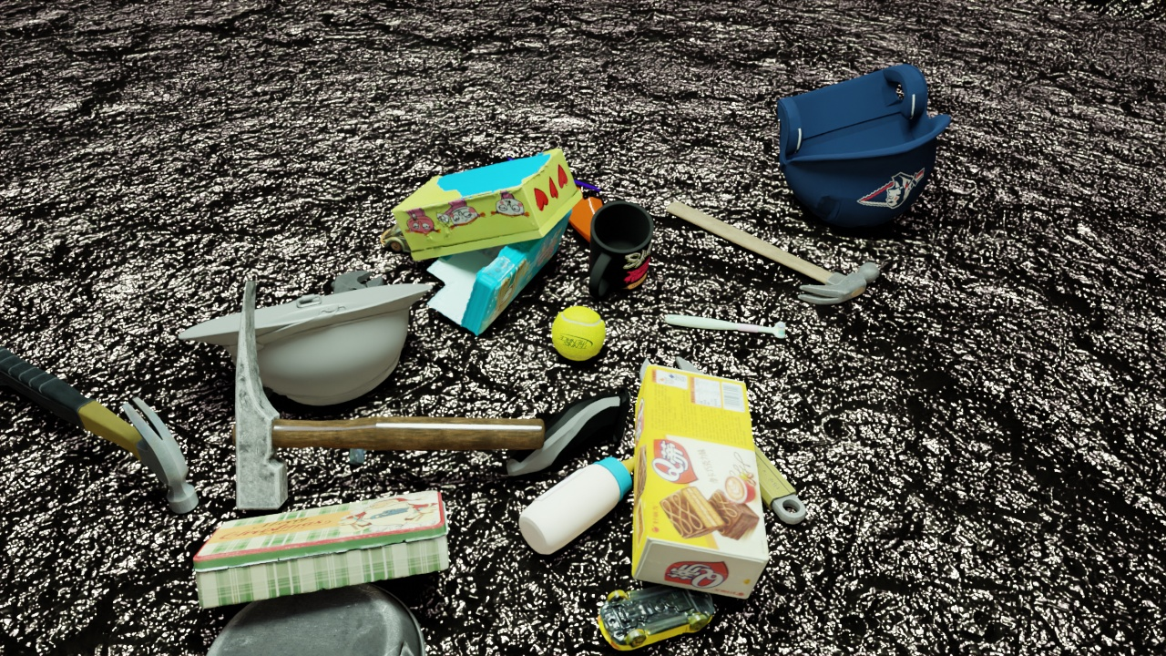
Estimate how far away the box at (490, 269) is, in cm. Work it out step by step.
Edges: (568, 214), (461, 326)
True size: about 20.5 cm
Size in pixels = sqrt((568 - 461)^2 + (326 - 214)^2) = 155 px
Focal length: about 840 px
Depth = focal length * true size / size in pixels = 840 * 20.5 / 155 = 111.1 cm
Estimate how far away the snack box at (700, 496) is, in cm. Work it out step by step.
Edges: (703, 373), (703, 592)
True size: about 21.1 cm
Size in pixels = 592 - 373 = 219 px
Depth = focal length * true size / size in pixels = 840 * 21.1 / 219 = 80.9 cm
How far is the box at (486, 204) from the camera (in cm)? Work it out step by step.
Edges: (398, 228), (577, 186)
True size: about 24.1 cm
Size in pixels = sqrt((577 - 398)^2 + (228 - 186)^2) = 184 px
Depth = focal length * true size / size in pixels = 840 * 24.1 / 184 = 110.0 cm
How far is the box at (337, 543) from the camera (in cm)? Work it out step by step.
Edges: (193, 567), (447, 529)
True size: about 22.5 cm
Size in pixels = sqrt((447 - 193)^2 + (567 - 529)^2) = 257 px
Depth = focal length * true size / size in pixels = 840 * 22.5 / 257 = 73.5 cm
